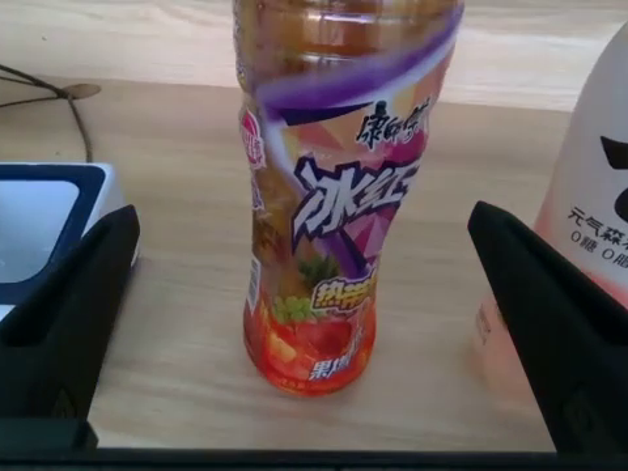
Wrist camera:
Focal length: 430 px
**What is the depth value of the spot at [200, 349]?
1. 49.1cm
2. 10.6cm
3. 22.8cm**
3. 22.8cm

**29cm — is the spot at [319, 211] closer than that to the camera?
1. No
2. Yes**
2. Yes

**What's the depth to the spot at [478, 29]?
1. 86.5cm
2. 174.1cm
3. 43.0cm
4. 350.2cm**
3. 43.0cm

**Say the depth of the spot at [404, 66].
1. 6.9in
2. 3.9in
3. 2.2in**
2. 3.9in

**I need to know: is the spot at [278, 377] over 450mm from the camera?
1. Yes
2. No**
2. No

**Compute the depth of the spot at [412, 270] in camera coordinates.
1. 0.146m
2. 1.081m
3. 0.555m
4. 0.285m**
4. 0.285m

